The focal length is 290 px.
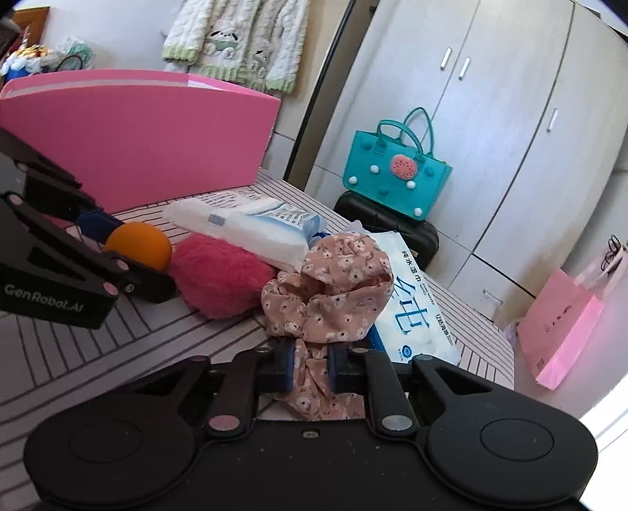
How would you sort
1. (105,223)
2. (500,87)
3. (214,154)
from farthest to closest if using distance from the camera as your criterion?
(500,87) → (214,154) → (105,223)

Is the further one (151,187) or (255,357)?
(151,187)

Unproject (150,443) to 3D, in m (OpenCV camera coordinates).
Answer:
(-0.032, 0.034, 0.045)

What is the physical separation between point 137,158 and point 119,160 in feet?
0.06

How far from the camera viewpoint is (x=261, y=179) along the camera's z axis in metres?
0.37

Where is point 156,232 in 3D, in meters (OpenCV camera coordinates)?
(-0.090, -0.024, 0.155)

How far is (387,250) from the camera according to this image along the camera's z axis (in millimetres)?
210

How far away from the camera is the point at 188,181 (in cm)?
26.1

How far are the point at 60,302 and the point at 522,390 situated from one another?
99.0cm

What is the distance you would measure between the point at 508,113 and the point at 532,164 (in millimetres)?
193

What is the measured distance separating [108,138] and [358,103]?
99.4 cm

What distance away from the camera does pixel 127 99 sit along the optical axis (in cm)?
15.5

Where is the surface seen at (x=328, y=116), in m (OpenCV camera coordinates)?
(0.074, -0.609, 1.026)

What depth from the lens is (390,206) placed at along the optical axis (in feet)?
2.87

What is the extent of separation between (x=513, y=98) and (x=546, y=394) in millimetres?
916

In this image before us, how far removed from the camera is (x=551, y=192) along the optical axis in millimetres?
727

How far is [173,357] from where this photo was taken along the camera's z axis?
13.6 centimetres

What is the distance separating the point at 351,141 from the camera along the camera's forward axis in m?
1.01

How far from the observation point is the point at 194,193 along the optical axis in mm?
279

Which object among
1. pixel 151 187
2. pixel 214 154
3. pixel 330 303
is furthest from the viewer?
pixel 214 154

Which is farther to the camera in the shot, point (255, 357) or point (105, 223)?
point (105, 223)

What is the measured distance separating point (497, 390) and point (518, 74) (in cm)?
111.4

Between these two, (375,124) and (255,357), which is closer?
(255,357)
